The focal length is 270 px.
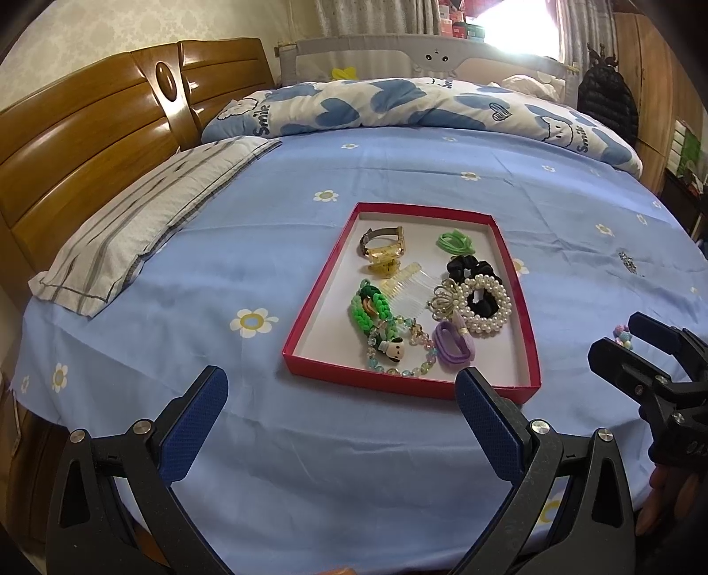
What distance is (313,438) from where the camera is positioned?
183 mm

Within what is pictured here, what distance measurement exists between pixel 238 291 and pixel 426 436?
0.258 m

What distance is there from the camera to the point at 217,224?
0.458 metres

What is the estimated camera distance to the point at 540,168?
0.559 metres

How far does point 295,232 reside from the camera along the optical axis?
0.404 m

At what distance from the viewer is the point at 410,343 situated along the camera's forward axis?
0.790 feet

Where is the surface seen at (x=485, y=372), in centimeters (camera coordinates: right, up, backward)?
(12.7, -7.2, -20.9)

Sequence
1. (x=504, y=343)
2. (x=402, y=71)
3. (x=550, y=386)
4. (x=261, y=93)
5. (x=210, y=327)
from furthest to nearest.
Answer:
(x=402, y=71), (x=261, y=93), (x=210, y=327), (x=504, y=343), (x=550, y=386)

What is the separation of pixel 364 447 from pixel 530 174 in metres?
0.705

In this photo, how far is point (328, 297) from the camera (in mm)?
295

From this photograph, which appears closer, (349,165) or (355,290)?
(355,290)

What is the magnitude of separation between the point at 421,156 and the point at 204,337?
0.621 meters

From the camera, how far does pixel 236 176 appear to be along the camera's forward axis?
0.633 metres

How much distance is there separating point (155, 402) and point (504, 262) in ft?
1.367

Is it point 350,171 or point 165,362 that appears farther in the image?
point 350,171

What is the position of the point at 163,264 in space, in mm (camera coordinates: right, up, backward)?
(-295, 44, -383)

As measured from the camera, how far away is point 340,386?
213mm

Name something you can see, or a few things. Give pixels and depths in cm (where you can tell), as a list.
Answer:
- colourful bead bracelet (621, 334)
- red tray (309, 309): 25.7 cm
- green bracelet (368, 306)
- wooden headboard (88, 146)
- clear comb (409, 288)
- pearl scrunchie (484, 306): 24.2 cm
